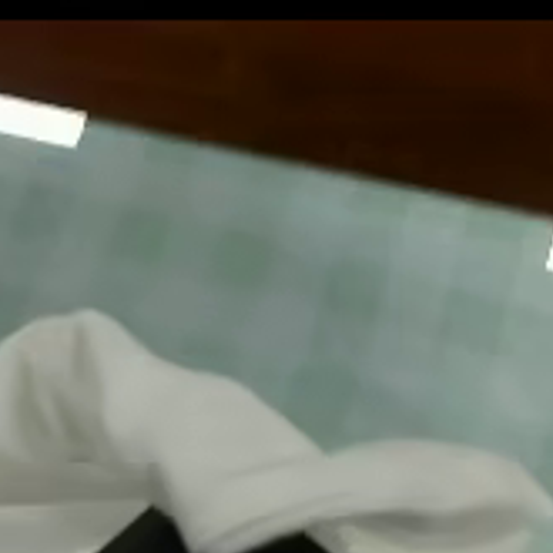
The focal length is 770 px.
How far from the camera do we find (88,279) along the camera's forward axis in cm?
52.4

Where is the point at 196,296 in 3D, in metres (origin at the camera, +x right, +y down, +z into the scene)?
(-0.054, 0.013, 0.516)

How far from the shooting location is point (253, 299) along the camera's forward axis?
0.51 meters

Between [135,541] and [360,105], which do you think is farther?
[360,105]

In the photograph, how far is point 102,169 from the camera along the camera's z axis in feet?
1.80

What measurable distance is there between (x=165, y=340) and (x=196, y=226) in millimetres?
82

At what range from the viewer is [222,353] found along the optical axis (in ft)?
1.65

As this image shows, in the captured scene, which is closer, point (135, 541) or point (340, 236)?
point (135, 541)

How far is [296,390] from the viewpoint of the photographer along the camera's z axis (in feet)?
1.62

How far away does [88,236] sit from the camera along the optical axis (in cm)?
53.4

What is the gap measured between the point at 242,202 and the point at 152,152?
0.252 ft

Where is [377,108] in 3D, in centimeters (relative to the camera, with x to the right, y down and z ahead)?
(6.9, -11.7, 56.1)

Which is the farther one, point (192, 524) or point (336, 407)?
point (336, 407)

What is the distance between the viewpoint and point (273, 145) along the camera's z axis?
1.880 feet

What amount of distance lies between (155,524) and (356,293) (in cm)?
36.9

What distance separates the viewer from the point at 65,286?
524 mm

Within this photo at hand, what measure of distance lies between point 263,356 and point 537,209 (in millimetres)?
210

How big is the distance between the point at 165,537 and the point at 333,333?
36.4cm

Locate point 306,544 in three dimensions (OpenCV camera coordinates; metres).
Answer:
(0.006, 0.052, 0.146)

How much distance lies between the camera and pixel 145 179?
1.789ft

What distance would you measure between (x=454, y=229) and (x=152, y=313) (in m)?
0.21
